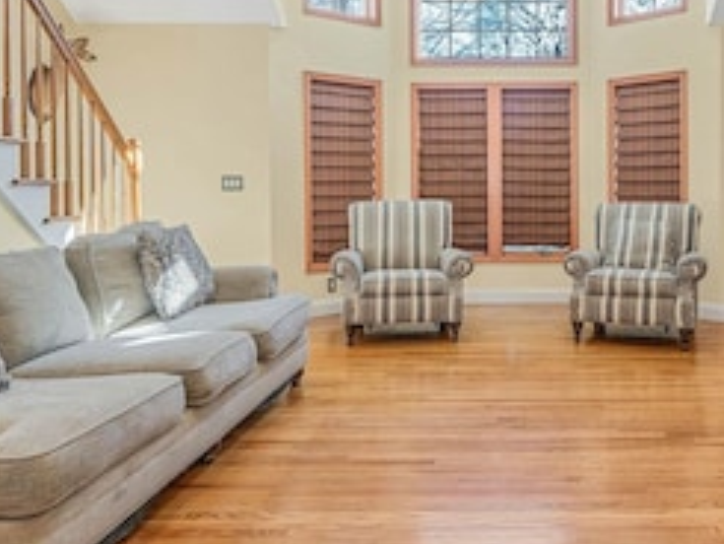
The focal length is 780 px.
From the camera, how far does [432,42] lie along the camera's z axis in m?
6.67

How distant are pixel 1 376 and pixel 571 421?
7.47 feet

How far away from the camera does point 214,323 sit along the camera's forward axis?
3.78 metres

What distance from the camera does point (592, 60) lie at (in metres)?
6.41

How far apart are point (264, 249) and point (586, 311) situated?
8.16 ft

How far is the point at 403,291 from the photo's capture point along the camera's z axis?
5380mm

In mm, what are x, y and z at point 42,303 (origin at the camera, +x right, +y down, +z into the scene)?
(-1192, 92, 3349)

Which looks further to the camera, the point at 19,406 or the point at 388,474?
the point at 388,474

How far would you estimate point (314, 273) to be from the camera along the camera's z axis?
6506 millimetres

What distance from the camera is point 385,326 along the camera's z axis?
214 inches

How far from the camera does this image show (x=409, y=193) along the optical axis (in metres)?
6.81

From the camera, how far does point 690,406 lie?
3.71 m

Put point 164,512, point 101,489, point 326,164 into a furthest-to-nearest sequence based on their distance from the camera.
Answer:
1. point 326,164
2. point 164,512
3. point 101,489

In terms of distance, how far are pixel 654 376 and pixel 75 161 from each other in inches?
147

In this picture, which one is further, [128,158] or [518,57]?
[518,57]

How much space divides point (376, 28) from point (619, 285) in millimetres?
3115

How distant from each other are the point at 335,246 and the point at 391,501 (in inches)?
154

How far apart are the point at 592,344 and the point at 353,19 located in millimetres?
3362

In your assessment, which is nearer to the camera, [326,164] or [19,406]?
[19,406]

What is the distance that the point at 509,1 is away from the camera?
6.51 m

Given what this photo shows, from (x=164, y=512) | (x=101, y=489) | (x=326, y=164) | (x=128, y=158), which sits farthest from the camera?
(x=326, y=164)

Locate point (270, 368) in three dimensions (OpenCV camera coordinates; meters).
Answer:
(-0.38, 0.42, 3.81)

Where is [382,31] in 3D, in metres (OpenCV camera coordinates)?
(0.21, -2.10, 6.61)
